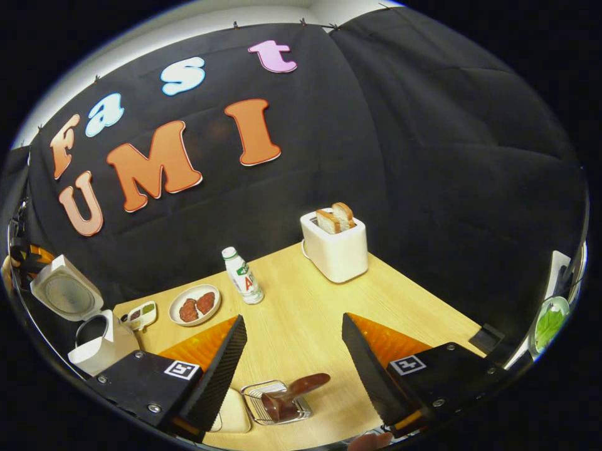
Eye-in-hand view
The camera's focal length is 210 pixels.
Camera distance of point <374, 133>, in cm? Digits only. 76.9
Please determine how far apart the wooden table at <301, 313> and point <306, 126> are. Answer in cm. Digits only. 75.0
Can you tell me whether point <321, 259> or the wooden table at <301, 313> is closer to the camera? wooden table at <301, 313>
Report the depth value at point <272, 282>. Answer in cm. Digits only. 60.1
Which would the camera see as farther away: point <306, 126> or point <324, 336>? point <306, 126>
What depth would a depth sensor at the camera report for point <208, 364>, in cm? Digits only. 7.1
